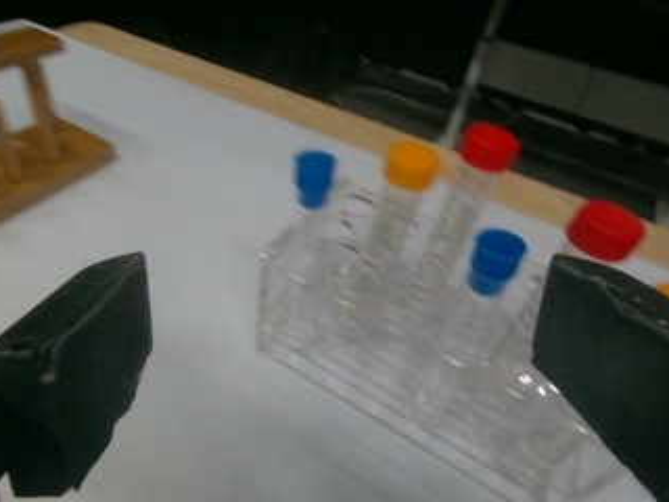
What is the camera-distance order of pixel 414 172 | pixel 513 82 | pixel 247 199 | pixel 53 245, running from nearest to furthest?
1. pixel 414 172
2. pixel 53 245
3. pixel 247 199
4. pixel 513 82

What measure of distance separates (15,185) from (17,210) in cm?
1.7

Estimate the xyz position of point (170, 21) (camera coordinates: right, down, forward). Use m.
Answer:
(-0.540, -0.754, 1.446)

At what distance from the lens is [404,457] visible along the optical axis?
215 millimetres

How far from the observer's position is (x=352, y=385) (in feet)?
0.773

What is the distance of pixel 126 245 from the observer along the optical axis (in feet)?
0.924

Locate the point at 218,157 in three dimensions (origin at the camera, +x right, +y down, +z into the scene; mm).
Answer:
(-97, -77, 371)

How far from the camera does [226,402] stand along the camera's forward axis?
0.218 metres

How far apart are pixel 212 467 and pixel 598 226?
0.178m

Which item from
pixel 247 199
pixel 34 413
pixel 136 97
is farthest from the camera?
pixel 136 97

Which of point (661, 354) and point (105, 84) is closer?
point (661, 354)

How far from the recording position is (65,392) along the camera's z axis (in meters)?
0.058

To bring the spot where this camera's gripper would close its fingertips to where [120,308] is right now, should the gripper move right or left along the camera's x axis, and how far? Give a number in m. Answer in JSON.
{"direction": "left", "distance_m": 0.034}

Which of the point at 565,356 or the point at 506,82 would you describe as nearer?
the point at 565,356

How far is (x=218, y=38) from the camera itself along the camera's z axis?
1.477 metres

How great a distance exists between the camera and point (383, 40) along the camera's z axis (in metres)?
2.089

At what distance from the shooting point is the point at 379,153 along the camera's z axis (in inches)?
17.88

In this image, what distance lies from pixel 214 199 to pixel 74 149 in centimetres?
11.1

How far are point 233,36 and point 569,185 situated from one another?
49.68 inches

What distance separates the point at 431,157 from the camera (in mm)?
179

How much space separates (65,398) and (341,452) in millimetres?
174

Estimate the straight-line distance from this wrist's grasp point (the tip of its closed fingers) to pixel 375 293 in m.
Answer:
0.083

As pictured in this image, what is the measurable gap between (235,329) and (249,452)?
0.069m

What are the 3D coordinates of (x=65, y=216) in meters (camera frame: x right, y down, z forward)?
(-0.182, -0.023, 0.292)

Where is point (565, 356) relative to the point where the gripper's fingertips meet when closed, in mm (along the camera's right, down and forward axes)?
(42, 12, -28)

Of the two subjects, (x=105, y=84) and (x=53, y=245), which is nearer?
(x=53, y=245)

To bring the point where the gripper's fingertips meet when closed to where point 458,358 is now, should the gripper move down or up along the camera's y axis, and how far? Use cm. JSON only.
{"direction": "down", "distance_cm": 3.4}
